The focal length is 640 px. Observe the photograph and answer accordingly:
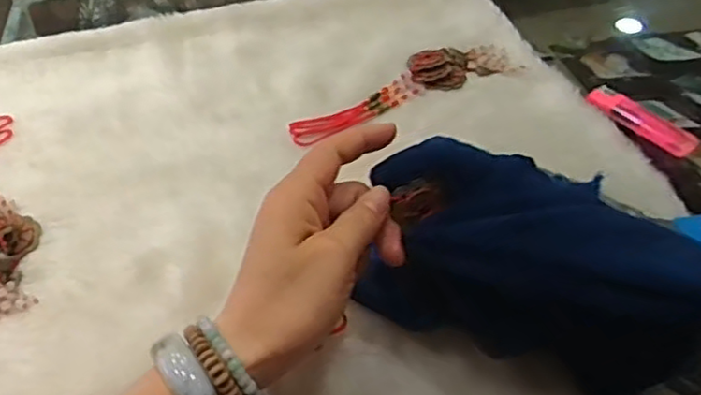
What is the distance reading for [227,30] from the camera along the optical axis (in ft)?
1.888

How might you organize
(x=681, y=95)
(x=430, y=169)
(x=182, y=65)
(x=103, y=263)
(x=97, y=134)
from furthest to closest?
1. (x=681, y=95)
2. (x=182, y=65)
3. (x=97, y=134)
4. (x=103, y=263)
5. (x=430, y=169)

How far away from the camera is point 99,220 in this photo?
427 mm

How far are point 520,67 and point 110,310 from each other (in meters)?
0.381

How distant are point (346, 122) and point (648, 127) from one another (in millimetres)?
234

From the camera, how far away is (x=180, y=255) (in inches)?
16.15

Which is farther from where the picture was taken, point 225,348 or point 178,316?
point 178,316

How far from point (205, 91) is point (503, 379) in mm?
305

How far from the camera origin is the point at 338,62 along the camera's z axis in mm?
567

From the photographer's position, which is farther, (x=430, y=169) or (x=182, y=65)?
(x=182, y=65)

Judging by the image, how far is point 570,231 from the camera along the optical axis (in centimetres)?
32.1

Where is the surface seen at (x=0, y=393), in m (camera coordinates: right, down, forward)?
(-0.197, 0.112, 0.343)

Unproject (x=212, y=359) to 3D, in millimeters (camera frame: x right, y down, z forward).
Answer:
(-63, 73, 289)

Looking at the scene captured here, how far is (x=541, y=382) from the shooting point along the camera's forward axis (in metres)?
0.383

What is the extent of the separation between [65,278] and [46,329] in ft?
0.119

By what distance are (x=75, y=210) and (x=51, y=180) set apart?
0.038 m

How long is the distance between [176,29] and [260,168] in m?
0.198

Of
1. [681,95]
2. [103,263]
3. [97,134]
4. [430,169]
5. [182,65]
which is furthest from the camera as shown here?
[681,95]

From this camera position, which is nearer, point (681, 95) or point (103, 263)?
point (103, 263)

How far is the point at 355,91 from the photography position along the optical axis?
54.2 centimetres

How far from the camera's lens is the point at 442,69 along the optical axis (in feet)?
1.822

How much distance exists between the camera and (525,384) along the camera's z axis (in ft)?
1.262

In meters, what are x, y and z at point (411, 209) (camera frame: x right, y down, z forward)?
(0.031, 0.006, 0.358)
